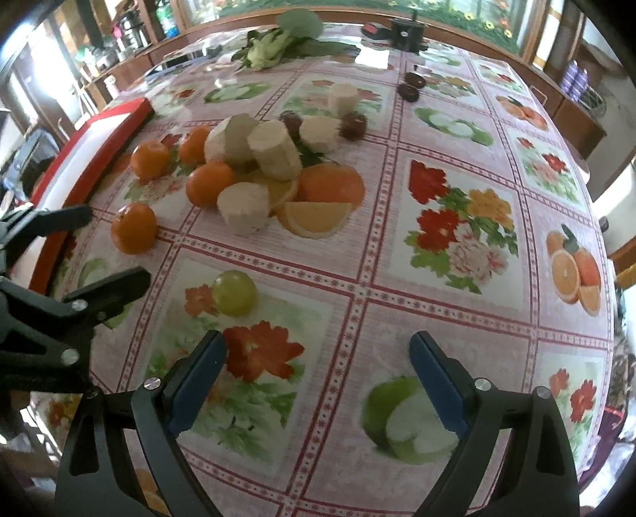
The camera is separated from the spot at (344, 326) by 4.7 in.
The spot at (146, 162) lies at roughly 5.9 in from the camera.
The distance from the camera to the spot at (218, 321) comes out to 4.9 in.
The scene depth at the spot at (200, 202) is 5.4 in.
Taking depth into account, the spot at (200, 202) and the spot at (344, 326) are 4.4 in apart.
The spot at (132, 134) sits 8.0 in from the camera.
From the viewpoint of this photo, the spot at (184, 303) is 5.0 in away.
